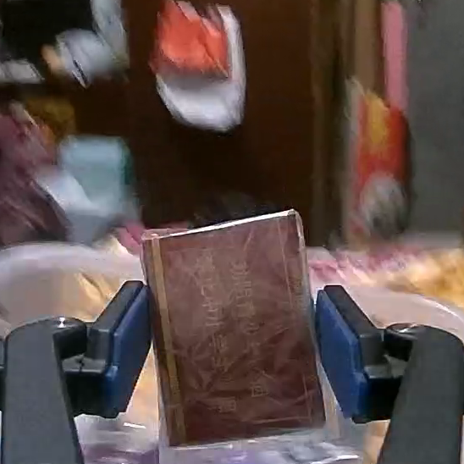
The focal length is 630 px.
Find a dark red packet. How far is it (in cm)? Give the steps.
Location: (234, 345)
Opposite edges: (220, 225), (246, 439)
Size in pixels = sqrt((246 - 220)**2 + (439 - 225)**2) = 216 px
True size ~ 4.6 cm
Depth = focal length * true size / size in pixels = 630 * 4.6 / 216 = 13.4 cm
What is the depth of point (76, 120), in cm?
272.8
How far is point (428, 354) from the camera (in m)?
0.09
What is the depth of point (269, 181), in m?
2.46
